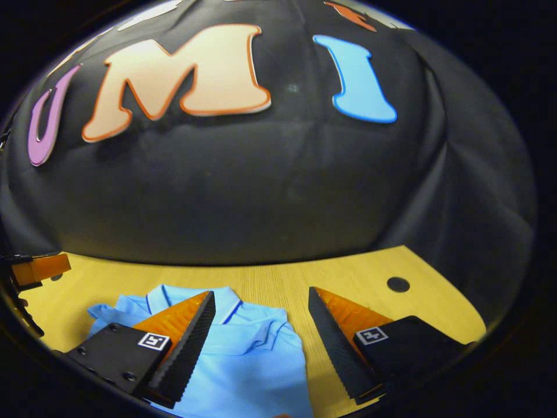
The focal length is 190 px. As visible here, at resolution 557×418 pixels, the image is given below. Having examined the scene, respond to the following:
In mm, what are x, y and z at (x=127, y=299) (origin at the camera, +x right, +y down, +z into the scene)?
(-265, 185, 207)

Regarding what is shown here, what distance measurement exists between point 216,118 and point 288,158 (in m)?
0.142

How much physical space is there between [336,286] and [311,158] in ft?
0.883

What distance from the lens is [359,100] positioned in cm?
29.2

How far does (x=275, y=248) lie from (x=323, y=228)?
0.108m

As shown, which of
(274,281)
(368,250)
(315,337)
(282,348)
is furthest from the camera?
(368,250)

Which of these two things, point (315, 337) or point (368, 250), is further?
point (368, 250)

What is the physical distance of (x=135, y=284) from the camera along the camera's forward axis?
0.263 m

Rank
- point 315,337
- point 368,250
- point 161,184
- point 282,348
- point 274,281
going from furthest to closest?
point 368,250, point 274,281, point 161,184, point 315,337, point 282,348

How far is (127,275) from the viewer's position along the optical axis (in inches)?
11.09

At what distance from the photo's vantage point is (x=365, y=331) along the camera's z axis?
6.7cm

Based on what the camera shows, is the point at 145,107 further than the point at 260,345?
Yes

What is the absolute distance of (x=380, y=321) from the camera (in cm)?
7.5

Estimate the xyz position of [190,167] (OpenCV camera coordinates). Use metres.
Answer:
(-0.143, -0.078, 0.270)

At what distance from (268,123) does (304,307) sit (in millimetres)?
347

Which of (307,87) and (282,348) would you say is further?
(307,87)

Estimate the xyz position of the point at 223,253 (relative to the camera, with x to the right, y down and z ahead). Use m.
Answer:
(-0.110, 0.102, 0.348)

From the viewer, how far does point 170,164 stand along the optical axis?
260 millimetres

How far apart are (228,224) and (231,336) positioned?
216 mm

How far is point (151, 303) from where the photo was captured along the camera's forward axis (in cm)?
21.7

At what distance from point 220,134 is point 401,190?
17.03 inches

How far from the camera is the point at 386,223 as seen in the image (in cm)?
41.9

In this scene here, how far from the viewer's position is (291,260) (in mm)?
388
